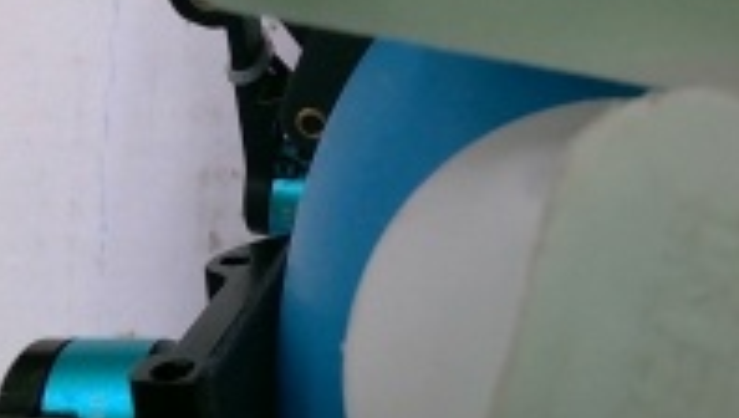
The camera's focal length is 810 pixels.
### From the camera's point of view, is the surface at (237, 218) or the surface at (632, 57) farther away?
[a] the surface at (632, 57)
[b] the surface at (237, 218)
[b]

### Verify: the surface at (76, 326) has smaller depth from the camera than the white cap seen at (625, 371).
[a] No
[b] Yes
[a]

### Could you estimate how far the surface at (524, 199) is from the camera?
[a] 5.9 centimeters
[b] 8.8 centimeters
[a]

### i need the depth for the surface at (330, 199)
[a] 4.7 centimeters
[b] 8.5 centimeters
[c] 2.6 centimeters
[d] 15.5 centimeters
[b]

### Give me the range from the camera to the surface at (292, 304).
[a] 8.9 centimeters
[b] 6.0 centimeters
[a]

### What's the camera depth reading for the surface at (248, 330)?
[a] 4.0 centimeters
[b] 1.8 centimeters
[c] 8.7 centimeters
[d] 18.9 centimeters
[c]

